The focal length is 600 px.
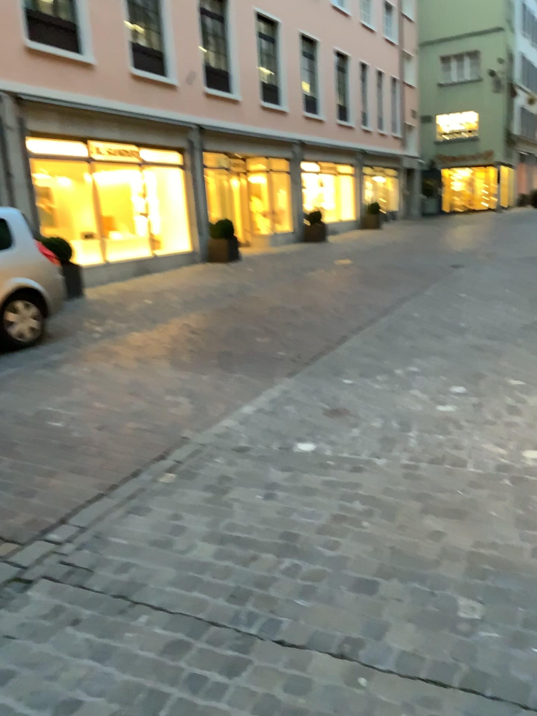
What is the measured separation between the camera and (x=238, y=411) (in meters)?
3.97

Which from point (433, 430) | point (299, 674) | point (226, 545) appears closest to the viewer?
point (299, 674)

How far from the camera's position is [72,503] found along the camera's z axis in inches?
113

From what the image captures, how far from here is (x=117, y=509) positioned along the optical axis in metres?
2.80

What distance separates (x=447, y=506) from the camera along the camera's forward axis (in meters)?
2.53

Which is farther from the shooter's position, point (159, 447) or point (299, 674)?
point (159, 447)

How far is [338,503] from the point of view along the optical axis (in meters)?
2.65

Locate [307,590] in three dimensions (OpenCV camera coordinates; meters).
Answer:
(0.14, 0.83, 2.07)

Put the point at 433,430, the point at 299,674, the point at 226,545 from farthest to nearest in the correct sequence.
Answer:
the point at 433,430
the point at 226,545
the point at 299,674

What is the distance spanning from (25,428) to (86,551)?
1.63m

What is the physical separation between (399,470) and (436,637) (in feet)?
3.79

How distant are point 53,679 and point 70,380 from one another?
3192 millimetres

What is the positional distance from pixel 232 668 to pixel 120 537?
3.13 feet

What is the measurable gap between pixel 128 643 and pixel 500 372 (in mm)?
3151

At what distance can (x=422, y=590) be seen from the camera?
79.0 inches

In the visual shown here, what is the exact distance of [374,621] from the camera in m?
1.89

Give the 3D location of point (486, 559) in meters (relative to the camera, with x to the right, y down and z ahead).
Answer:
(0.79, 0.75, 2.14)

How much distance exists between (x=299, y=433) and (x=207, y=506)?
92cm

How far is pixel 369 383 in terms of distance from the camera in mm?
4273

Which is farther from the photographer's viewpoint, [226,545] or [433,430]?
[433,430]

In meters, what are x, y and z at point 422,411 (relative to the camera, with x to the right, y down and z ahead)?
(0.94, 0.37, 3.62)

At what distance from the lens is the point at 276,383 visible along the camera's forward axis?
4.48 m
